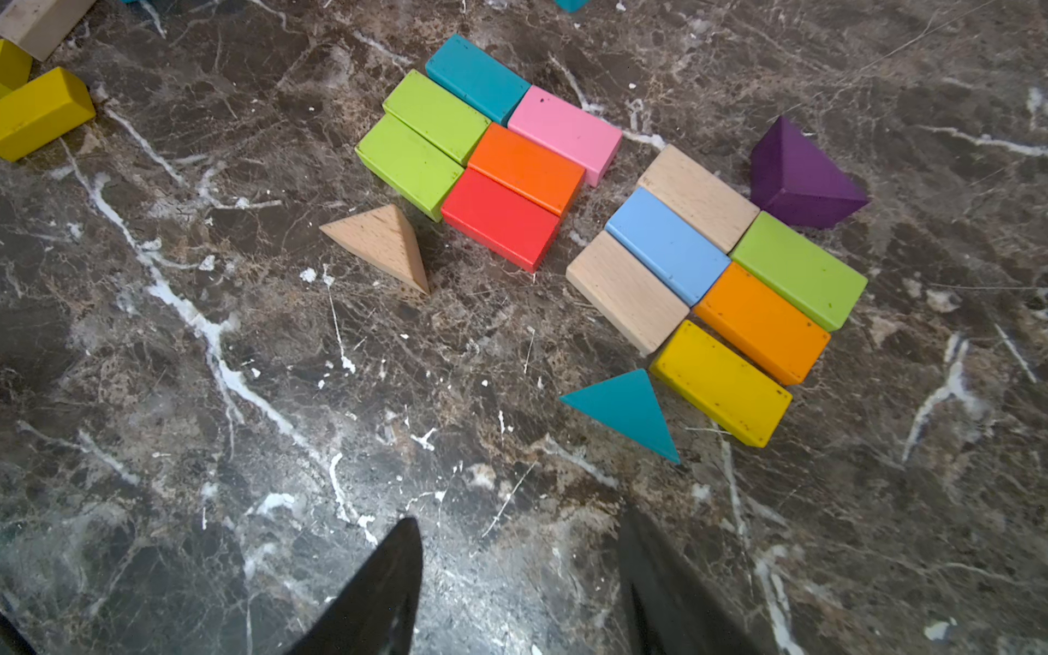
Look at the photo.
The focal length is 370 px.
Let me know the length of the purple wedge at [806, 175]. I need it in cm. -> Around 5.7 cm long.
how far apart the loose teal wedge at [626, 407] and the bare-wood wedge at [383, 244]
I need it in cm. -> Looks like 13.7 cm.
